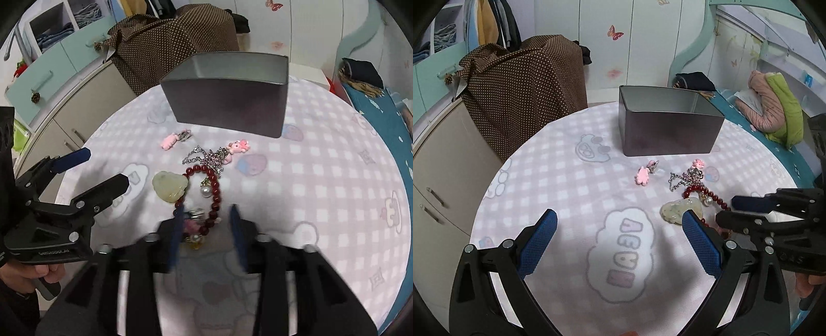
Looking through the camera, the pendant at (679, 209) is about 15.3 cm away.
Of the surface at (657, 80) and the round table at (567, 181), the one nearer the lens is the round table at (567, 181).
Between the surface at (705, 128) and the surface at (563, 255), the lens is nearest to the surface at (563, 255).
